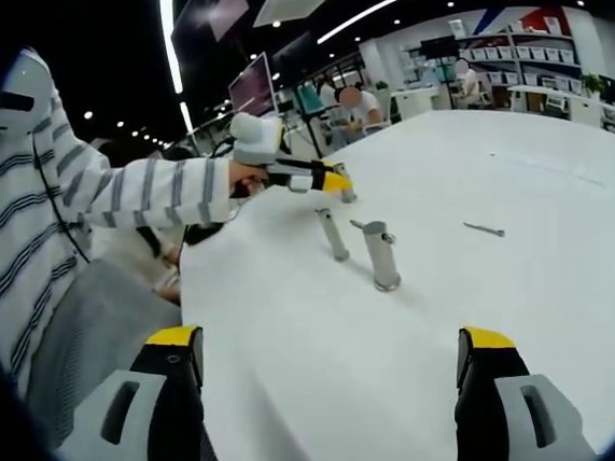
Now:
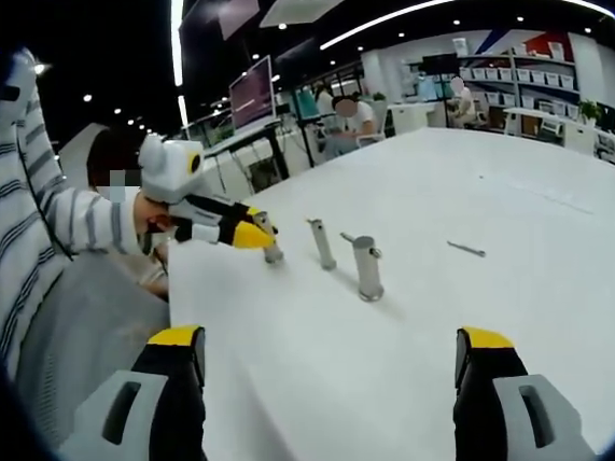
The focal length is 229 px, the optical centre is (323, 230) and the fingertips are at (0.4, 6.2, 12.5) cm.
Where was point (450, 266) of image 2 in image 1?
[467, 249]
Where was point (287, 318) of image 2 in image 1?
[300, 313]
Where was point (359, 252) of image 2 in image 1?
[370, 239]
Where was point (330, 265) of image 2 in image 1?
[342, 256]
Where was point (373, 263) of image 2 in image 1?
[386, 249]
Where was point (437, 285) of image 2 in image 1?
[455, 270]
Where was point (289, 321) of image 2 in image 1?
[302, 316]
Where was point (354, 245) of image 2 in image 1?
[365, 231]
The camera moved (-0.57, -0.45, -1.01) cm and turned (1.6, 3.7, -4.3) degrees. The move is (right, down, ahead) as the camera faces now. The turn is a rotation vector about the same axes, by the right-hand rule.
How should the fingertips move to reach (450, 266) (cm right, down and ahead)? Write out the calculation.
In image 1: (467, 249)
Lens distortion: too large to triangulate
Estimated depth ≈ 22.1 cm
Right of the camera ≈ 14.0 cm
Down from the camera ≈ 3.9 cm
From the fingertips = (right, down, depth) - fingertips = (14.0, 3.9, 22.1) - (0.4, 6.2, 12.5) = (13.6, -2.3, 9.6) cm
If I closed now, would that point be between the fingertips? no
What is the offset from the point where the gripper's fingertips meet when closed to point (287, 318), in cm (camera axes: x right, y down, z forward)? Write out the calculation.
In image 1: (300, 313)
Lens distortion: small
Without the rotation = (300, 313) rotated by (-1.6, -3.7, 4.3) degrees = (278, 319)
Shift in x = 278 - 287 = -9 px, too small to triangulate
Estimated depth ≈ 22.2 cm
Right of the camera ≈ -3.7 cm
Down from the camera ≈ 9.0 cm
From the fingertips = (right, down, depth) - fingertips = (-3.7, 9.0, 22.2) - (0.4, 6.2, 12.5) = (-4.1, 2.8, 9.7) cm
If I closed now, would that point be between the fingertips? no
